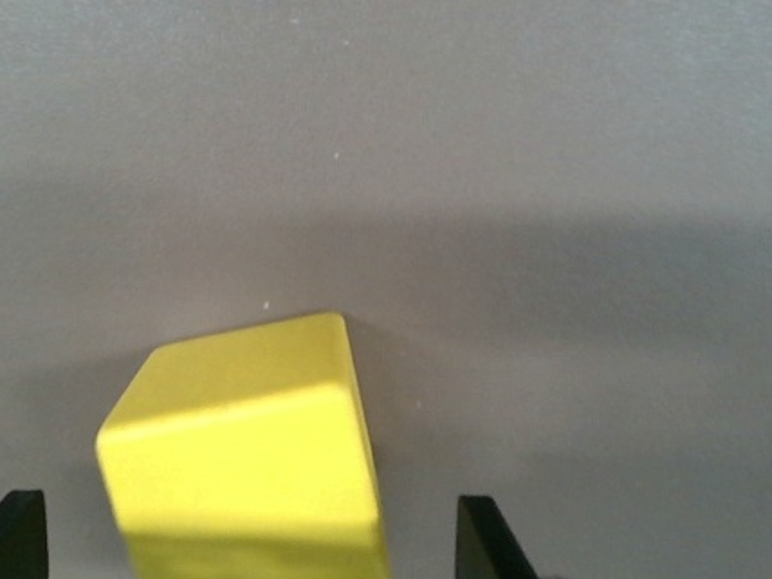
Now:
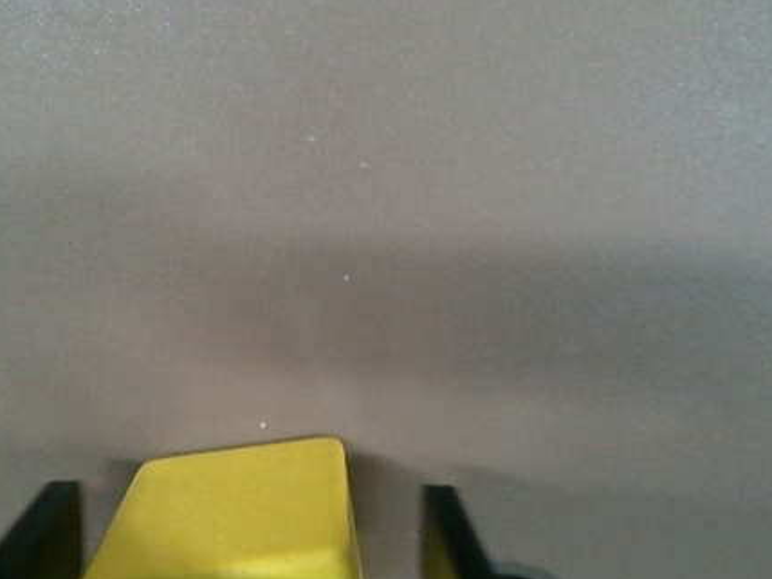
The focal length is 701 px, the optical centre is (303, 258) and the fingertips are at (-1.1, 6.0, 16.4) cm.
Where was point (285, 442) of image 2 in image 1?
[288, 320]
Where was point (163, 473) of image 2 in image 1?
[172, 355]
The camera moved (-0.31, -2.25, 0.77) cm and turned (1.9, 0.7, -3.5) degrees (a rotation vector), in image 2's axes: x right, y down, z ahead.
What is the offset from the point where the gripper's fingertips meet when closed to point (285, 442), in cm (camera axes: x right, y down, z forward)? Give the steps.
Match in image 1: (288, 320)
Lens distortion: small
With the camera's turn undone = (288, 320) rotated by (-1.9, -0.7, 3.5) degrees = (275, 342)
Shift in y = 342 - 442 = -100 px
Pixels from centre = 342 - 258 = 84 px
Depth = (focal length * move down - pixels from centre * move ahead) / shift = (701 * (-2.25) - 84 * 0.77) / (-100) = (-1577.25 - 64.68) / (-100) = -1641.93 / (-100) = 16.4 cm
Right of the camera = (x - centre x) * depth / focal length = (285 - 303) * 16.4 / 701 = -0.4 cm
Down from the camera = (y - centre y) * depth / focal length = (442 - 258) * 16.4 / 701 = 4.3 cm
From the fingertips = (right, down, depth) - fingertips = (-0.4, 4.3, 16.4) - (-1.1, 6.0, 16.4) = (0.7, -1.7, 0.0) cm
Between the fingers? maybe
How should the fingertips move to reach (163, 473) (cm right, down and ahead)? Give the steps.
Match in image 1: (172, 355)
Lens distortion: small
With the camera's turn undone = (172, 355) rotated by (-1.9, -0.7, 3.5) degrees = (156, 371)
Shift in y = 371 - 473 = -102 px
Pixels from centre = 371 - 258 = 113 px
Depth = (focal length * move down - pixels from centre * move ahead) / shift = (701 * (-2.25) - 113 * 0.77) / (-102) = (-1577.25 - 87.01) / (-102) = -1664.26 / (-102) = 16.3 cm
Right of the camera = (x - centre x) * depth / focal length = (163 - 303) * 16.3 / 701 = -3.3 cm
Down from the camera = (y - centre y) * depth / focal length = (473 - 258) * 16.3 / 701 = 5.0 cm
From the fingertips = (right, down, depth) - fingertips = (-3.3, 5.0, 16.3) - (-1.1, 6.0, 16.4) = (-2.2, -1.0, -0.1) cm
Between the fingers? maybe
